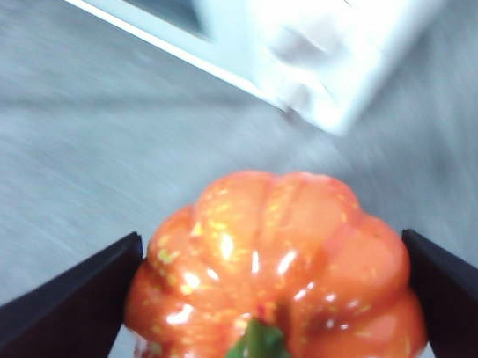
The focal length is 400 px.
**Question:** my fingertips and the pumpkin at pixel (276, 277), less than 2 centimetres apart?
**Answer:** no

